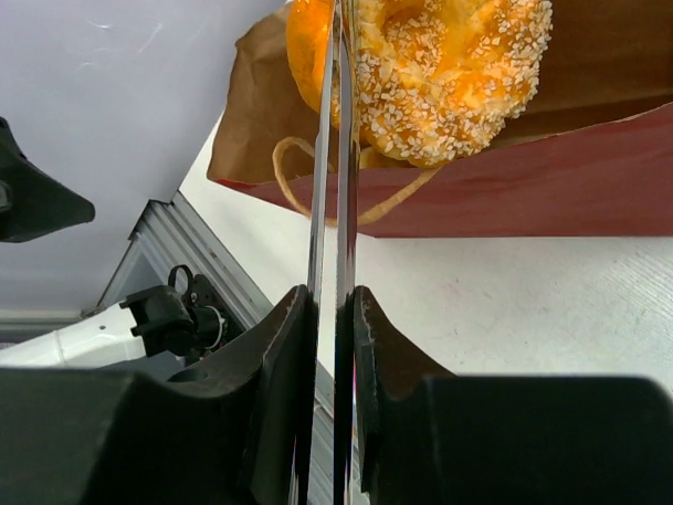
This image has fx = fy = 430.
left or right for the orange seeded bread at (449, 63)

Right.

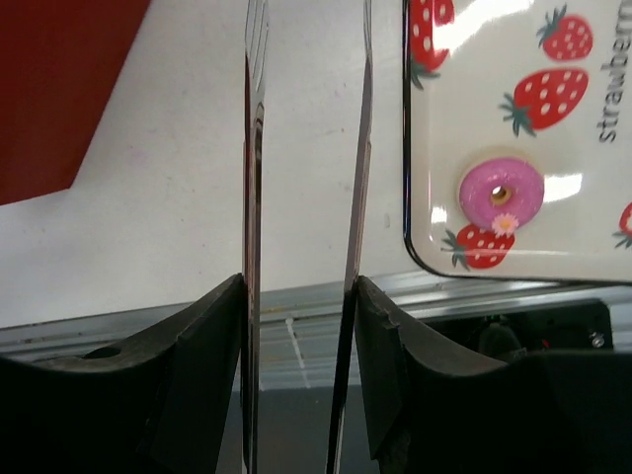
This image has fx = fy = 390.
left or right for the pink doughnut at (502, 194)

Right.

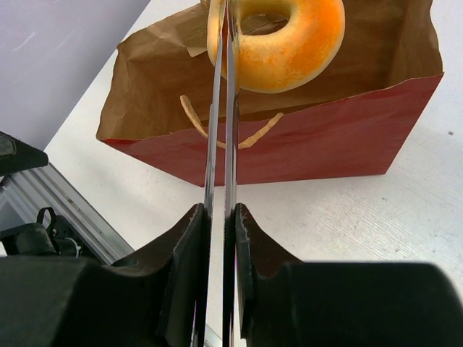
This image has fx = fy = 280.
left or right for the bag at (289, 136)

Right.

